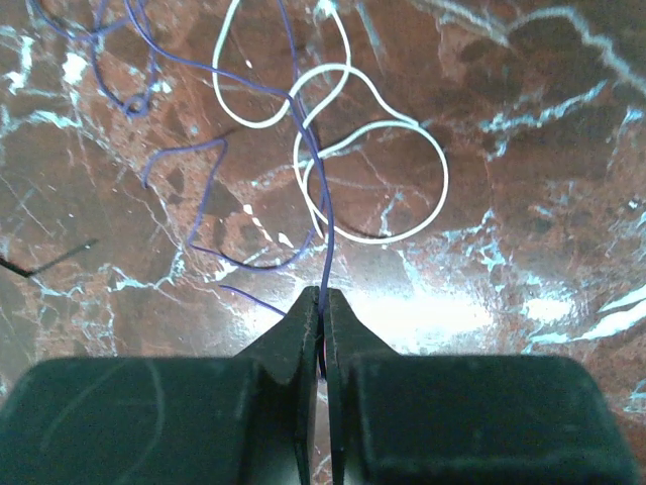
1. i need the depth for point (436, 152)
Estimated at 20.6 cm.
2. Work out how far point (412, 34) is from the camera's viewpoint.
It's 19.4 cm away.
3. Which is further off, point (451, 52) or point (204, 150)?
The farther one is point (204, 150).
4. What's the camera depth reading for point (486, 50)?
I'd say 18.7 cm.
